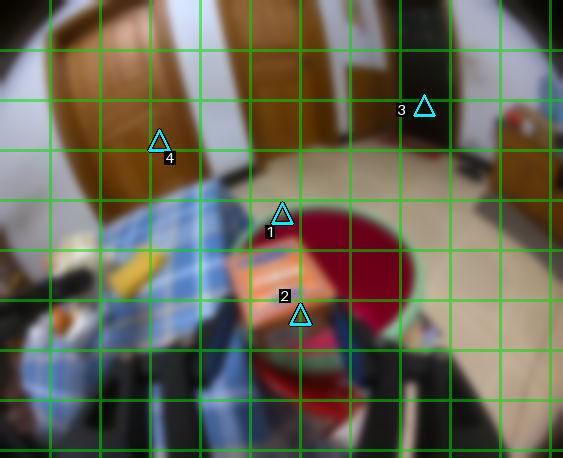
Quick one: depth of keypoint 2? The estimated depth of keypoint 2 from the camera is 0.10 meters.
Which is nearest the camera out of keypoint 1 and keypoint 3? Weighing keypoint 1 against keypoint 3 for camera distance, the nearer is keypoint 1.
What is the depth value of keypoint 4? Relative to the camera, keypoint 4 sits at a depth of 1.37 meters.
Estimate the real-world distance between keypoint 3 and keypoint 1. From keypoint 3 to keypoint 1 it is 2.69 meters.
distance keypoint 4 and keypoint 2 A straight line from keypoint 4 to keypoint 2 would be 1.83 meters long.
